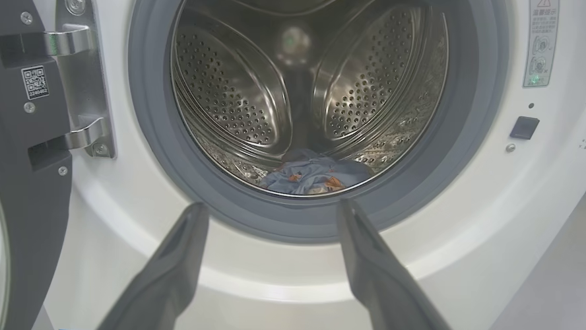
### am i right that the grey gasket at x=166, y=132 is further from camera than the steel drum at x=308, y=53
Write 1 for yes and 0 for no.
0

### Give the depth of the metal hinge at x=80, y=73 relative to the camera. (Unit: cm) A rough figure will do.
Around 25 cm

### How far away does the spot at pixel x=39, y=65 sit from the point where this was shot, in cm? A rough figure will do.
Around 21 cm

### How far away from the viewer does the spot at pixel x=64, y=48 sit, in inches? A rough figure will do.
Around 9 in

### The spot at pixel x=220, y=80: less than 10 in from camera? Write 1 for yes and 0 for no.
0

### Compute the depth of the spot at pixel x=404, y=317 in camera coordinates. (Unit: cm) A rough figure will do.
Around 6 cm

